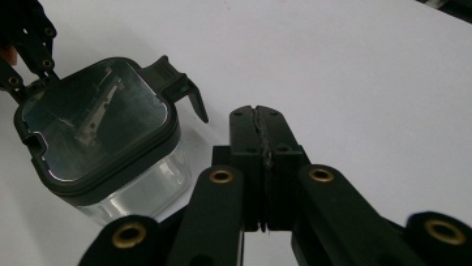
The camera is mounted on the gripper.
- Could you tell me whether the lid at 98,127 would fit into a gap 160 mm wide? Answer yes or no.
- yes
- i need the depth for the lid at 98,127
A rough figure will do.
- The depth is 15 cm.
